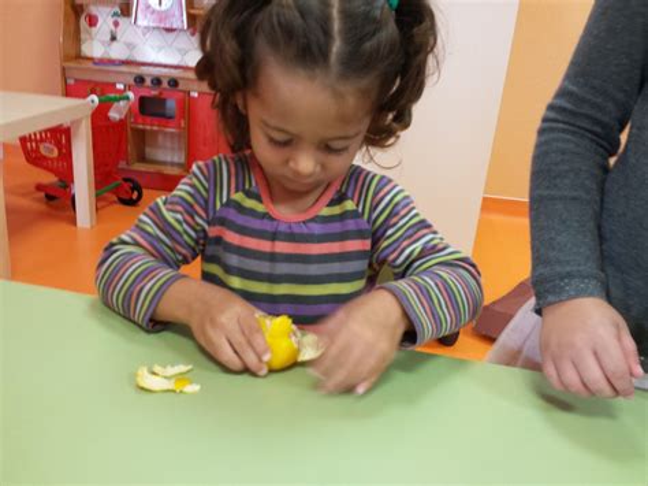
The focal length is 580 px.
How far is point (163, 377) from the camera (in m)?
0.47
